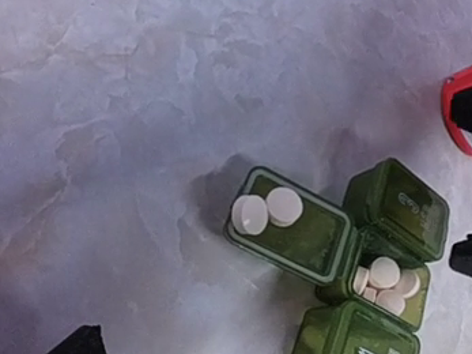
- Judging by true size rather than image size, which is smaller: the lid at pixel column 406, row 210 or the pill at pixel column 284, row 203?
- The pill
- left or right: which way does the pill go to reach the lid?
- Right
